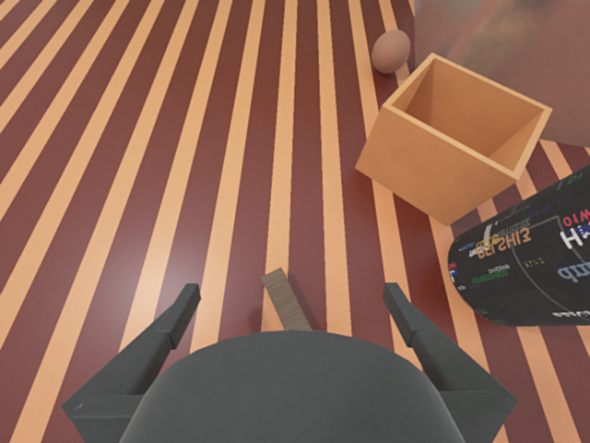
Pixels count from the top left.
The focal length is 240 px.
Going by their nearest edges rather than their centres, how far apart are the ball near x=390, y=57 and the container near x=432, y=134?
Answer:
approx. 6.3 centimeters
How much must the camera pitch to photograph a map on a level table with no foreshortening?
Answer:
approx. 25°
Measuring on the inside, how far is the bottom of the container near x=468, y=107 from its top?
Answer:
approx. 6.4 centimeters
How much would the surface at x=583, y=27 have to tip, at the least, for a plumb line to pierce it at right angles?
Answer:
approx. 90°
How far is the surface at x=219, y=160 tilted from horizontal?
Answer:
approx. 0°
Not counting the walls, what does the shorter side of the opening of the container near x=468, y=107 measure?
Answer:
approx. 7.0 centimeters
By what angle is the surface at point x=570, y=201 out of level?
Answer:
approx. 90°
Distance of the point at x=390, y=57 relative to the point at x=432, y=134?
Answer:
approx. 15.6 centimeters
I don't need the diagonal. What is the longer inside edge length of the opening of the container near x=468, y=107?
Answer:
approx. 8.4 centimeters
